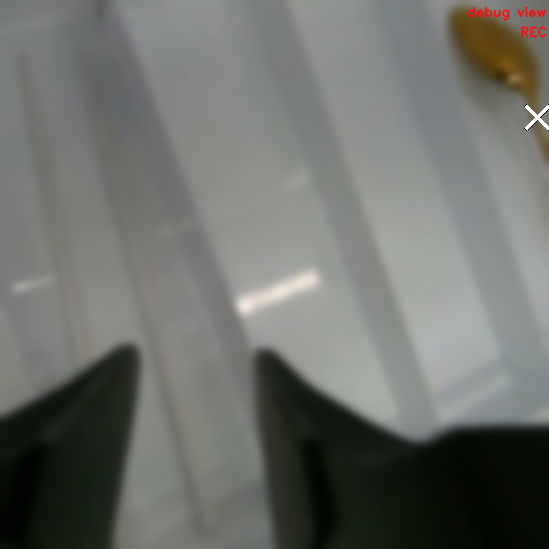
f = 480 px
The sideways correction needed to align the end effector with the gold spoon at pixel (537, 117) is eight inches to the right.
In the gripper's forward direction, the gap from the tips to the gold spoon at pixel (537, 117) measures seven inches.
